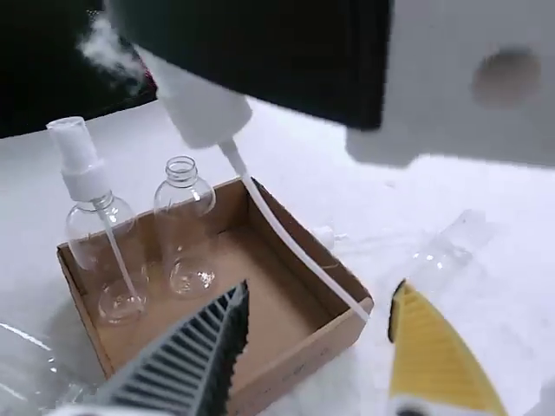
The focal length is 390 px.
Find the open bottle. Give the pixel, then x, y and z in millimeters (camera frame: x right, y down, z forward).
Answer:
[184,226], at (-77, 14, 318)

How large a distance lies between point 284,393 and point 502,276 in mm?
257

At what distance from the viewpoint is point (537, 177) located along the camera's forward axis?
21.15 inches

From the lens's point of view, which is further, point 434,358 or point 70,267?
point 70,267

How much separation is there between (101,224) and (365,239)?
27.6cm

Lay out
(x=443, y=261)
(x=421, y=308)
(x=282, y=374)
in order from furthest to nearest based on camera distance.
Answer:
(x=443, y=261) > (x=282, y=374) > (x=421, y=308)

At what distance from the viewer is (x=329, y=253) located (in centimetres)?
33.4

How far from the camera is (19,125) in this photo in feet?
2.207

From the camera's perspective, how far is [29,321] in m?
0.355

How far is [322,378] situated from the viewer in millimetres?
319

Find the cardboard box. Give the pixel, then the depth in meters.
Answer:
(312, 352), 0.292 meters

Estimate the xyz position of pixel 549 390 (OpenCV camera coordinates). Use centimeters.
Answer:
(22.1, 14.8, 31.7)

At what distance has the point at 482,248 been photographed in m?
0.433

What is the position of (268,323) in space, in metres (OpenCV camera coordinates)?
(-0.009, 0.100, 0.344)

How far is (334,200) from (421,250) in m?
0.117

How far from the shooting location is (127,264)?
310 millimetres

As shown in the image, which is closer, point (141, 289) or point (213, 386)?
point (213, 386)

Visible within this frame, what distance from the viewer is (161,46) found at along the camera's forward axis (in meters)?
0.087
